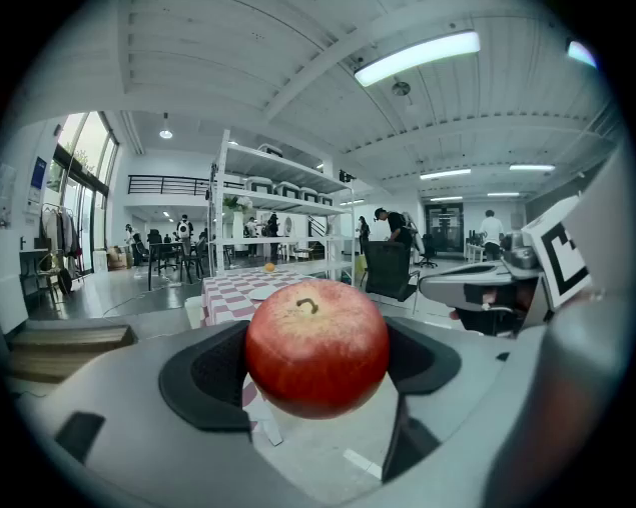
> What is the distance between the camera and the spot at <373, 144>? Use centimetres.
265.1 centimetres from the camera.
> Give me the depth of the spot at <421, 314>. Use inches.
Close to 68.8 inches.
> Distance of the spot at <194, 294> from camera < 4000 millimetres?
Yep.
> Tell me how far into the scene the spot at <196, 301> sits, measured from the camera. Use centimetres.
130.0 centimetres, roughly.
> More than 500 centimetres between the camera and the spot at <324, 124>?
Nope.
